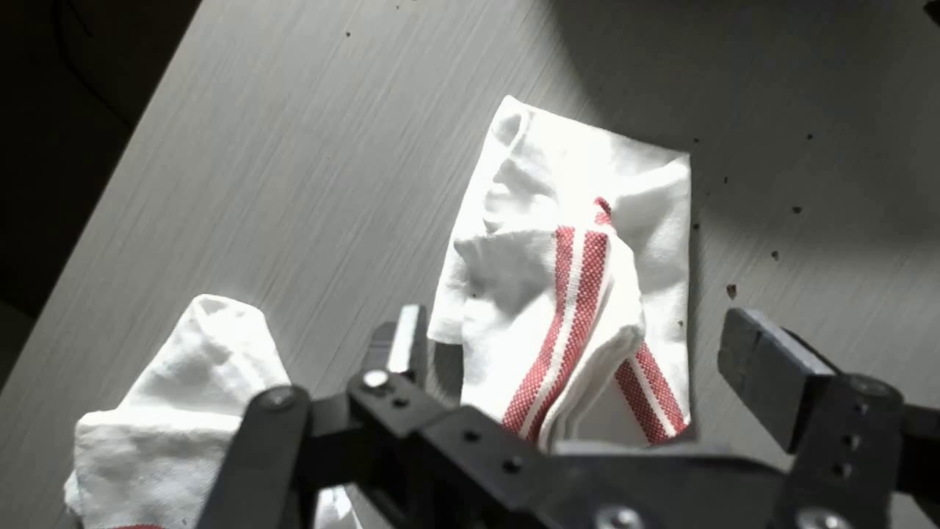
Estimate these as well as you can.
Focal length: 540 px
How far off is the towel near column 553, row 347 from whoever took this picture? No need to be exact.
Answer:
Approx. 25cm
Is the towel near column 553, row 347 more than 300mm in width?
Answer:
No
